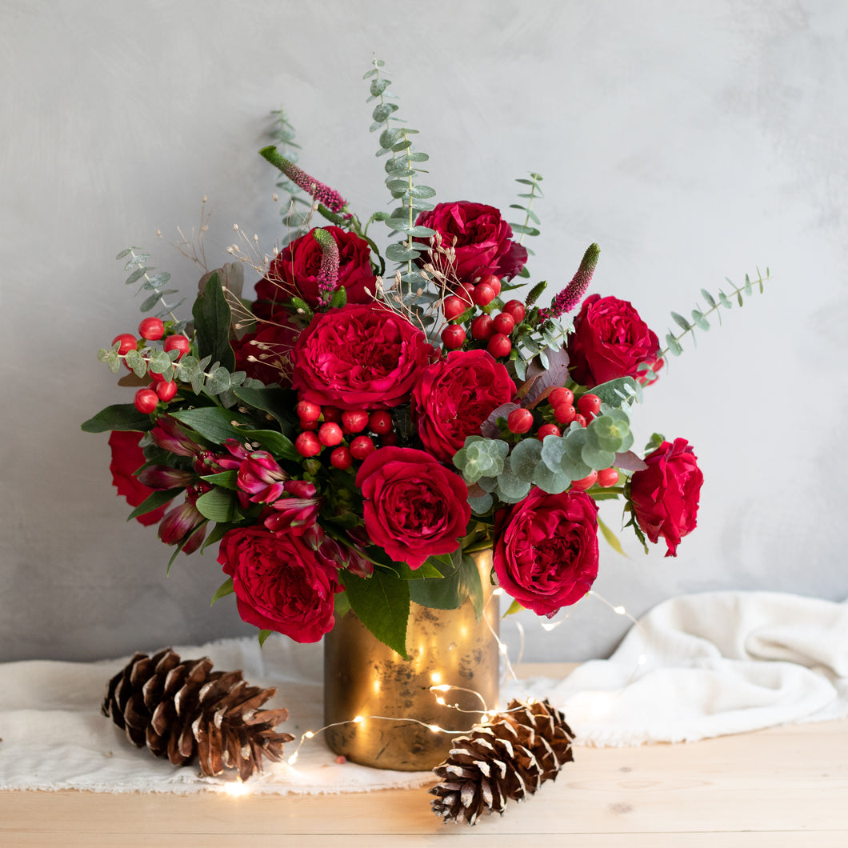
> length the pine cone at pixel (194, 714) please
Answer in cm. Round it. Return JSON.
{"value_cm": 12}
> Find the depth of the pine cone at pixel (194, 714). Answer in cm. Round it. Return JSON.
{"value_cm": 71}
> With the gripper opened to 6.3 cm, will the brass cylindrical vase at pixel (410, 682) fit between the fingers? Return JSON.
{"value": false}
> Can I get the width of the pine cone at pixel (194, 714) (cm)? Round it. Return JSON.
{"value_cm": 7}
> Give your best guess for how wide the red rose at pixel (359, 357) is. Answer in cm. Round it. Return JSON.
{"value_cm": 8}
